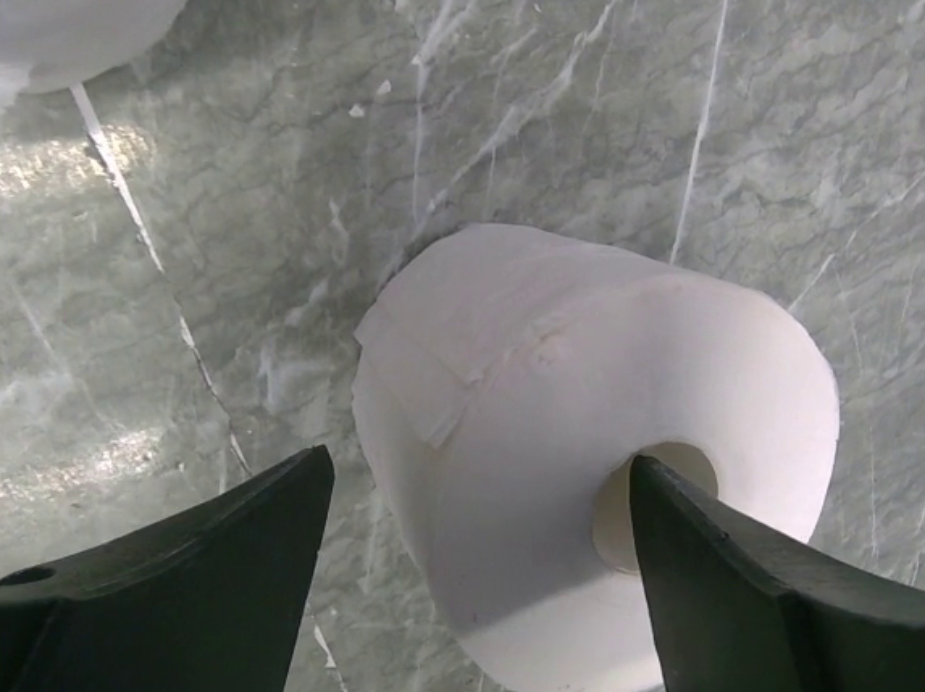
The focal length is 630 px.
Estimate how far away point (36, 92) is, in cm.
16.0
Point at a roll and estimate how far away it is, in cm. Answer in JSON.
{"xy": [554, 468], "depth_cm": 13.2}
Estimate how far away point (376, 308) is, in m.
0.203
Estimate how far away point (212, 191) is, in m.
0.182
